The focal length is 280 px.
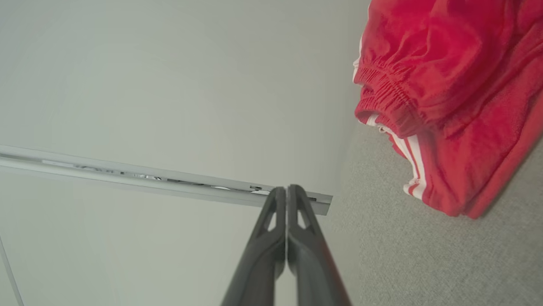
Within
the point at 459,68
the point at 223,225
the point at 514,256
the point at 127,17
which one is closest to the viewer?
the point at 514,256

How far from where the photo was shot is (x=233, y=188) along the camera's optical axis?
2.541ft

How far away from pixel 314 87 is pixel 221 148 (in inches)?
11.26

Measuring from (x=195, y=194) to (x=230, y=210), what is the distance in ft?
0.351

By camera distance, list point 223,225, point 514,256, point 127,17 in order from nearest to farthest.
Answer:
point 514,256 → point 127,17 → point 223,225

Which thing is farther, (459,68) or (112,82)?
(112,82)

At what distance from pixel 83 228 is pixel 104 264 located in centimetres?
13.0

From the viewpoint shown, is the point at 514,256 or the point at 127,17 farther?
the point at 127,17

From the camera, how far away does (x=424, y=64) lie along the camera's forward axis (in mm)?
201

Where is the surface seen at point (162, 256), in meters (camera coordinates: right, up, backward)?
(-0.328, -0.311, -0.828)

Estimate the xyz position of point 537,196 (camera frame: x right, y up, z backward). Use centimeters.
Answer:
(15.2, -2.4, -14.6)

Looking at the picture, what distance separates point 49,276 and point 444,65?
3.592 feet

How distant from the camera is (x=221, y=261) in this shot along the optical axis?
84.3 cm

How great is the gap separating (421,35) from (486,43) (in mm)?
78

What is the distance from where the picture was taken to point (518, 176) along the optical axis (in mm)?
161

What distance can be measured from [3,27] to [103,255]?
2.013 ft

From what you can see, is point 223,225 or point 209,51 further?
point 223,225

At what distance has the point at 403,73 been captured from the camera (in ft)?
0.680

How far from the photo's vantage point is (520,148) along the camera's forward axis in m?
0.161

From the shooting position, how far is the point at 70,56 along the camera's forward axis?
2.111 ft

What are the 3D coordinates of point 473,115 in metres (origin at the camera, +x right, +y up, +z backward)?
(0.144, 0.027, -0.191)

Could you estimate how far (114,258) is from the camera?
81.8cm

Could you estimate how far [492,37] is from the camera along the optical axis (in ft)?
0.550
